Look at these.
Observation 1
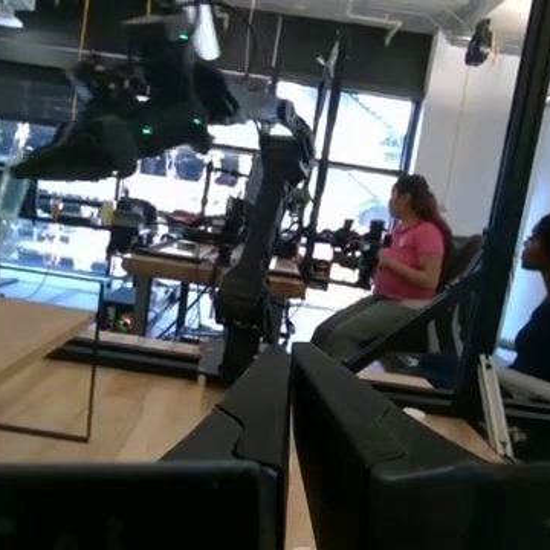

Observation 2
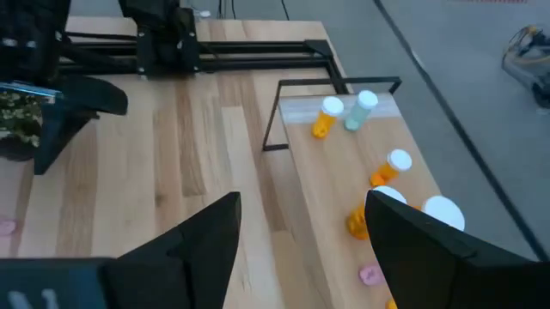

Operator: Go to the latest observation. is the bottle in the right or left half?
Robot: Right.
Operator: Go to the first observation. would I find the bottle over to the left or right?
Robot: Left.
